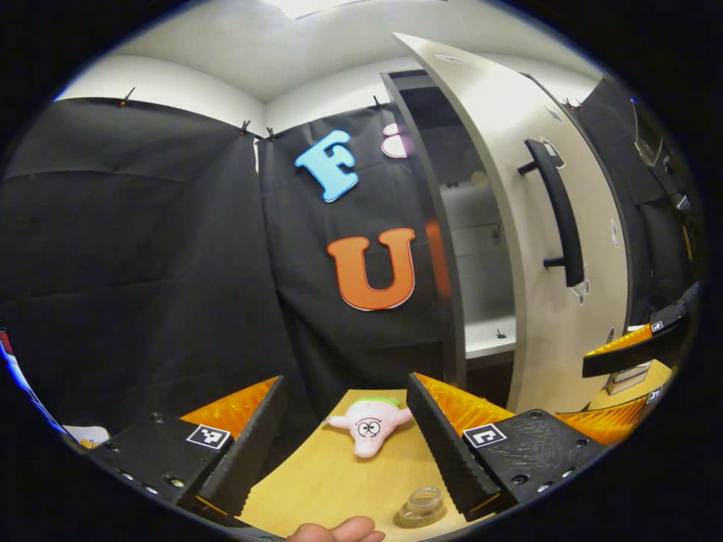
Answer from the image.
What's the depth to the drawn eye at column 369, row 425 (meters)? No need to be exact. Roughly 0.47m.
depth of the tall pale grey cabinet door at column 550, row 225
Measure in meters. No need to be exact. Roughly 0.29m.
The white shelf at column 489, row 342 closer than 0.68m to the lens? Yes.
Which is nearer in depth, the spot at pixel column 535, row 303 or the spot at pixel column 158, row 241? The spot at pixel column 535, row 303.
From the camera's point of view, is the spot at pixel column 429, row 295 or the spot at pixel column 245, row 110 farther away? The spot at pixel column 245, row 110.
